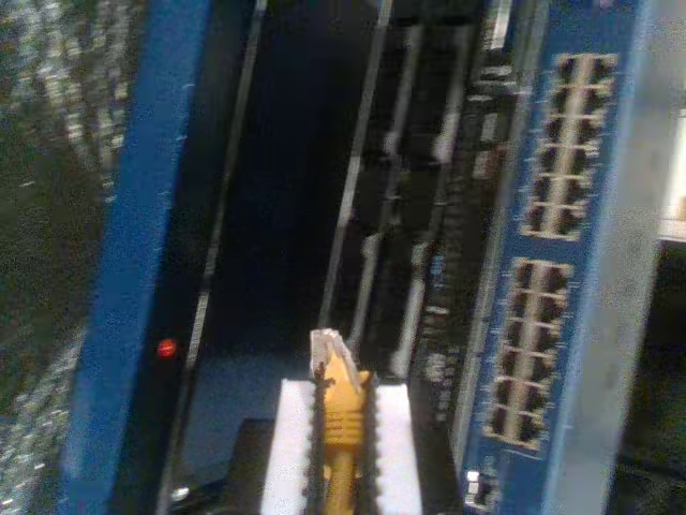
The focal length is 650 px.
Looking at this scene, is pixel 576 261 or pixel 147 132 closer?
pixel 576 261

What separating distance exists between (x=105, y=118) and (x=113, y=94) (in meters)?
0.012

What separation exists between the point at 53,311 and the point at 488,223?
8.55 inches

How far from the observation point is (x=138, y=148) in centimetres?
34.2

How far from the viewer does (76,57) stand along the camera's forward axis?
0.997ft

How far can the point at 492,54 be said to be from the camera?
0.315 m

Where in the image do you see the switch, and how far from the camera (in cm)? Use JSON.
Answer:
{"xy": [557, 279], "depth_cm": 30.4}

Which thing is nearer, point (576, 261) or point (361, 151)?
point (576, 261)

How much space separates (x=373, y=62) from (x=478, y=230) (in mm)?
105

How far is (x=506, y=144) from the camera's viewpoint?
314 mm

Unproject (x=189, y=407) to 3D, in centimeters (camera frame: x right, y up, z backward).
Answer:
(-10.2, -9.5, -41.3)

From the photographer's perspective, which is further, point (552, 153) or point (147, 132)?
point (147, 132)

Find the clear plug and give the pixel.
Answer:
(326, 344)

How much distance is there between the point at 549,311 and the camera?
12.02 inches

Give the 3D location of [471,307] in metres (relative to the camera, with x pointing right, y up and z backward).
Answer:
(0.058, -0.025, -0.314)

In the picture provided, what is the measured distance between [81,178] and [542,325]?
23.3 centimetres

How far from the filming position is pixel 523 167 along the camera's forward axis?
12.31 inches

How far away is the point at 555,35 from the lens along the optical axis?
1.005ft

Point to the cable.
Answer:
(341,412)

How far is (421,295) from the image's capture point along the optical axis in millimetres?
325
